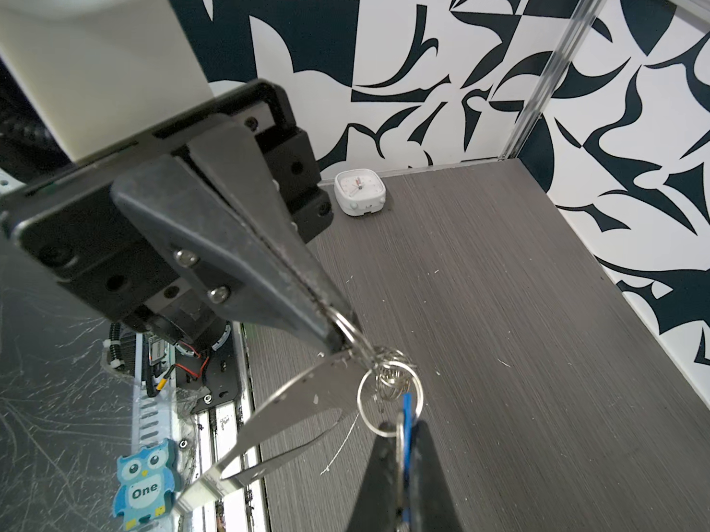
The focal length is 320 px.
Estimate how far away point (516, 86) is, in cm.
75.6
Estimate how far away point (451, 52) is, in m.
0.633
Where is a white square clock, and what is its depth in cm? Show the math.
Pixel: (360, 193)
Opposite edges: (355, 169), (365, 213)
Span in the image = √((365 − 355)² + (213 − 169)²) = 45 px
Real span ≈ 9.4 cm
Distance from the camera = focal length × real span ÷ span in the image = 320 × 9.4 ÷ 45 = 66.8 cm
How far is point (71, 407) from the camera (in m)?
0.381
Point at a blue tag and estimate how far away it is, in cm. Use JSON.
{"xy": [408, 409], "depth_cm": 9.0}
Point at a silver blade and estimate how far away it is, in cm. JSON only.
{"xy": [399, 436], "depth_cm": 8.5}
